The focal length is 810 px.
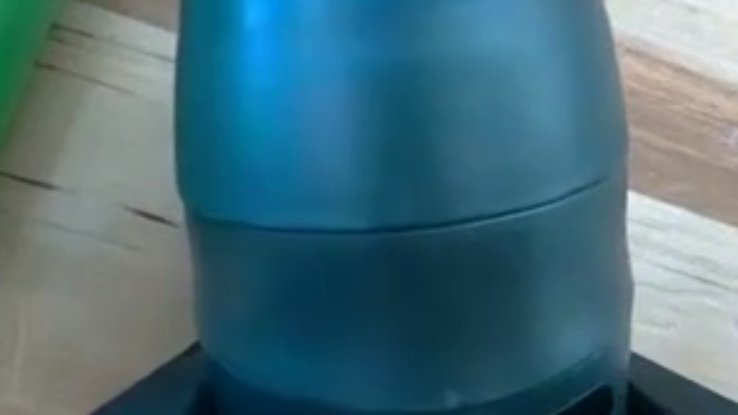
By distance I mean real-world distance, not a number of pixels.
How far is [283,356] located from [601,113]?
0.121 feet

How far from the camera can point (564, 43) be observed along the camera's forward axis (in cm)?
7.2

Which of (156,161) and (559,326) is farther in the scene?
(156,161)

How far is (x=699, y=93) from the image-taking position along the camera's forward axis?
114 millimetres

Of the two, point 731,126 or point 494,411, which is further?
point 731,126

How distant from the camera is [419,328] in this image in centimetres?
7.1

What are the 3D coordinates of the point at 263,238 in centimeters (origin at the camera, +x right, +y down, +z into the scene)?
(-0.9, 0.3, 7.2)

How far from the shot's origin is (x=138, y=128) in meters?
0.11

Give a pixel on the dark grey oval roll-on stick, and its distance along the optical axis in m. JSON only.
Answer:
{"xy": [401, 206], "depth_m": 0.068}

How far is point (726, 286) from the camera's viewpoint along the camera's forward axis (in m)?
0.12

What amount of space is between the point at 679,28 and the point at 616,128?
42 millimetres

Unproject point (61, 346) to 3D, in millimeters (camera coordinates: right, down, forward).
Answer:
(-43, 19, 109)

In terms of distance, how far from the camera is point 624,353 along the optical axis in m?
0.09

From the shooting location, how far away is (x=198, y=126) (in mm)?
75

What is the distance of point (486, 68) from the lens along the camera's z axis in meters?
0.07

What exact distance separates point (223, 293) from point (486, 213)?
26mm
